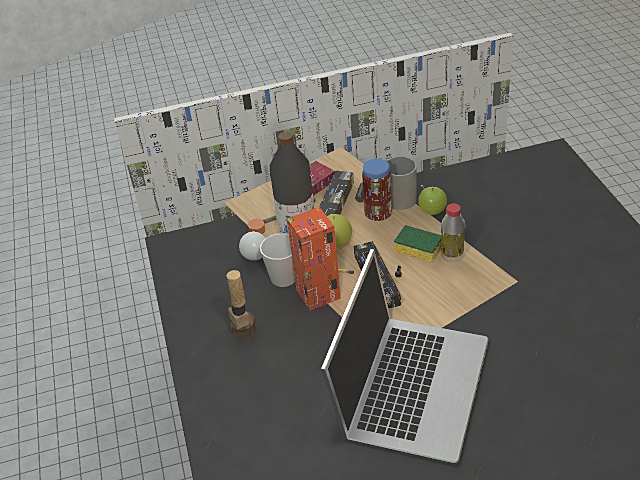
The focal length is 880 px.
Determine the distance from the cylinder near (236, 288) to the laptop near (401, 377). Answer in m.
0.37 meters
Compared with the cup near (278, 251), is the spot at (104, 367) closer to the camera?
no
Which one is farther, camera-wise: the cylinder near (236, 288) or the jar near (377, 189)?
the jar
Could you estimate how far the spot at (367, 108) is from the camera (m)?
2.50 meters
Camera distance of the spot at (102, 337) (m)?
2.96 meters
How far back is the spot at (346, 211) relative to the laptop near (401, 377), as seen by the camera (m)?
0.42 meters
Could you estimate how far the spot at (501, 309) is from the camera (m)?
1.87 meters
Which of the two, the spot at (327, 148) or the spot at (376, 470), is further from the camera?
the spot at (327, 148)
